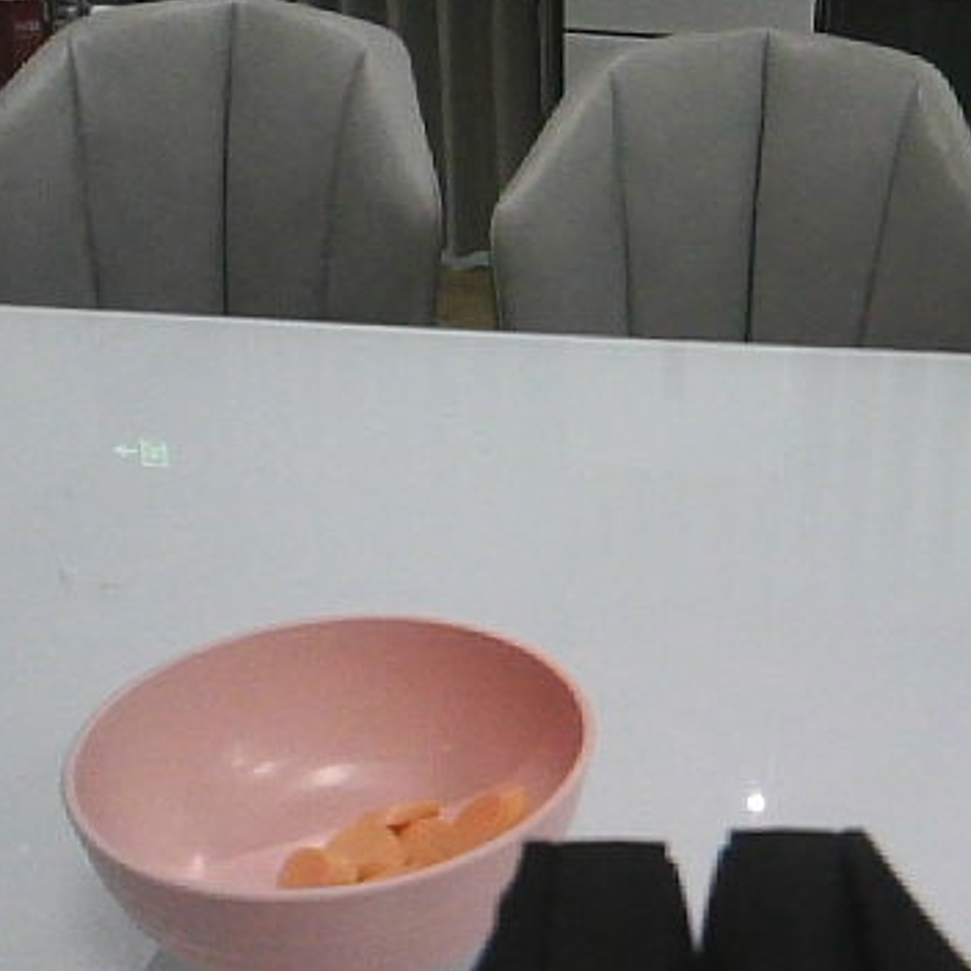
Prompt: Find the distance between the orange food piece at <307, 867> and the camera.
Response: 36.8 cm.

